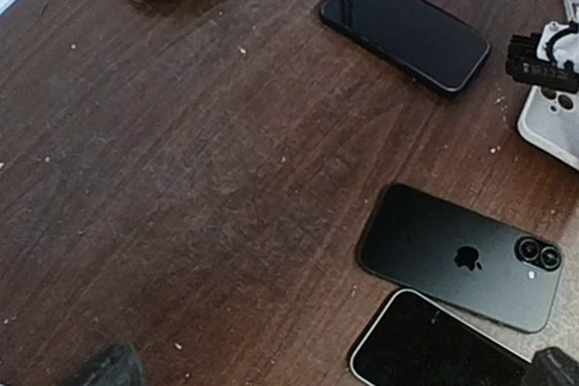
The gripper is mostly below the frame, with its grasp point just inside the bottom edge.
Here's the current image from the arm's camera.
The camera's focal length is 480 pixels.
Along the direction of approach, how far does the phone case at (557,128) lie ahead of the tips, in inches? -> Looks like 11.1 in.
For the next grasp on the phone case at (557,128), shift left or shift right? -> Hmm, right.
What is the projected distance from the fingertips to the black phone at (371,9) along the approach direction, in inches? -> Something like 14.5 in.
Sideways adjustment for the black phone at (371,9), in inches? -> Roughly 1.3 in right for the black phone at (371,9).
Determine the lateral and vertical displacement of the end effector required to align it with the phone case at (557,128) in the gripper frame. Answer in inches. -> Aligning the claw with the phone case at (557,128) in the gripper's own frame takes 7.5 in right and 2.4 in down.
